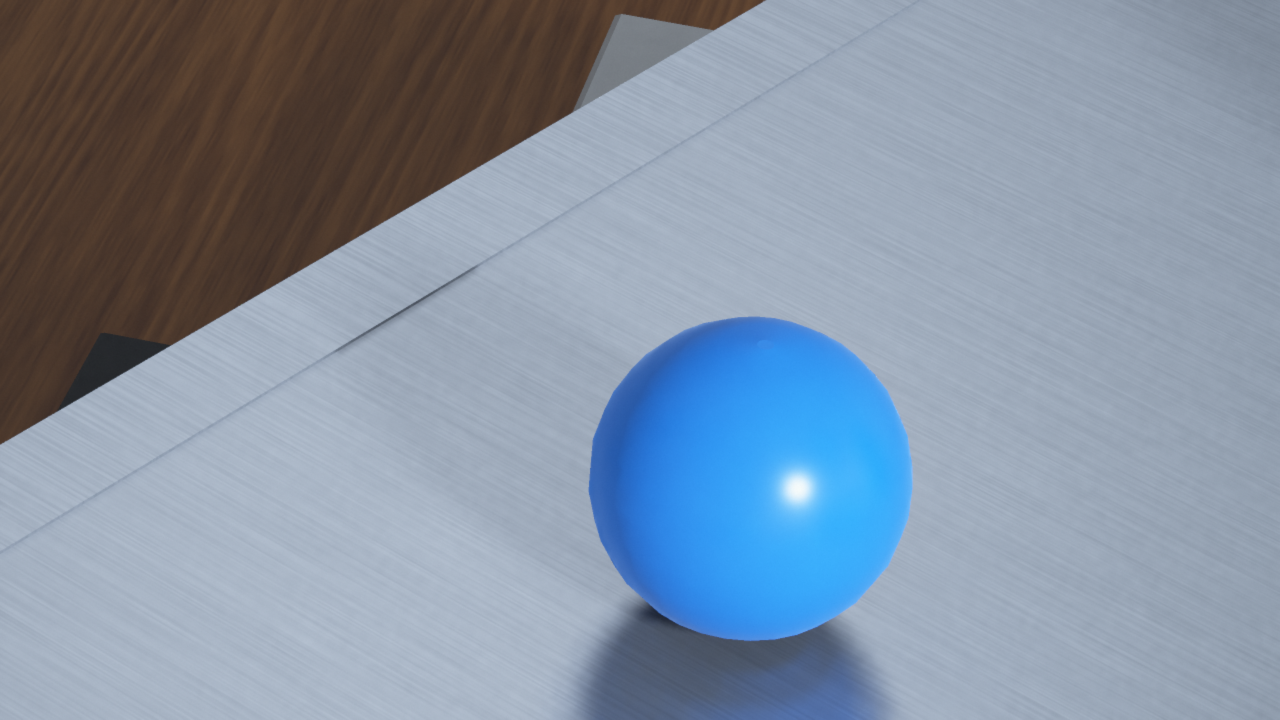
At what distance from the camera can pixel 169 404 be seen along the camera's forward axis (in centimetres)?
69.4

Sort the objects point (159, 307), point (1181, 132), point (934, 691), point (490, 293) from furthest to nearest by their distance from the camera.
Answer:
point (159, 307)
point (1181, 132)
point (490, 293)
point (934, 691)

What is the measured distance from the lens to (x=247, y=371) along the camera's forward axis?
702mm

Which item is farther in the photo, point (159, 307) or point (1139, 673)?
point (159, 307)

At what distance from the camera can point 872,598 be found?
670 mm

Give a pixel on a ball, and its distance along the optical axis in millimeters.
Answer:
[750,478], 633 millimeters

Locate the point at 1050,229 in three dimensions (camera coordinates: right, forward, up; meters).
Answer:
(0.062, 0.750, 0.020)

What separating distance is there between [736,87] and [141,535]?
0.495 ft

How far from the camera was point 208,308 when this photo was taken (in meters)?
2.860

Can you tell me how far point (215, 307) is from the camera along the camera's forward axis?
2.862 metres

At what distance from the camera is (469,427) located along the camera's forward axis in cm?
69.6

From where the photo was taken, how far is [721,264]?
2.412ft

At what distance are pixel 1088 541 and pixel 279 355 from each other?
0.388ft

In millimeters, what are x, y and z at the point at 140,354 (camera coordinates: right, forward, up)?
(-159, 1576, 2)

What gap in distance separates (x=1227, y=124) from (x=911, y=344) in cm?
8.6

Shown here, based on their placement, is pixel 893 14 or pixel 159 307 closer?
pixel 893 14

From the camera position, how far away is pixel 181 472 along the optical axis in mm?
682

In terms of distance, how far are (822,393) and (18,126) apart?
240.6cm
